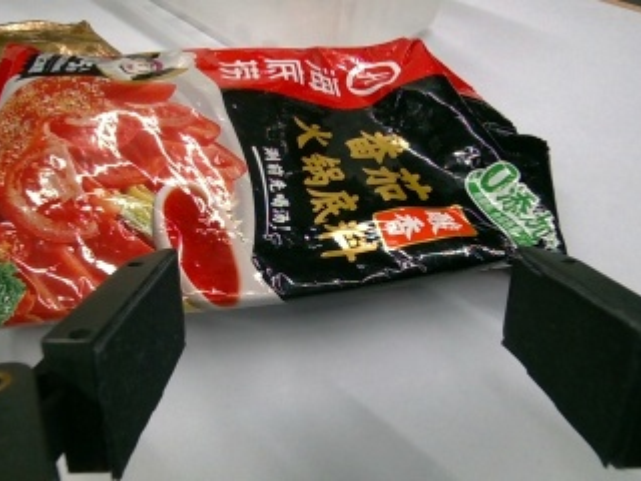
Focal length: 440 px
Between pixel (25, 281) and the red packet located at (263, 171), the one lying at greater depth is the red packet located at (263, 171).
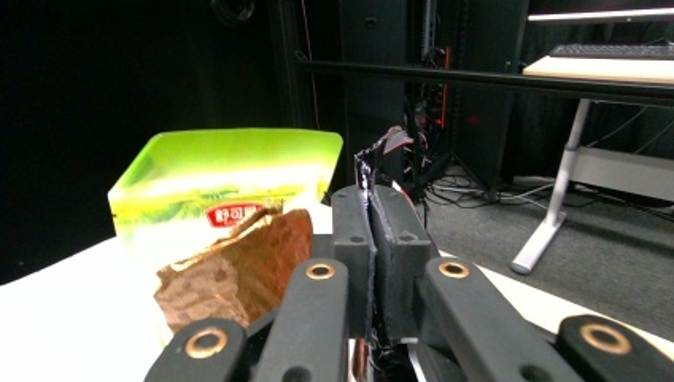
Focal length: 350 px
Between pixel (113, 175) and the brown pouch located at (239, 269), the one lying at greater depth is pixel (113, 175).
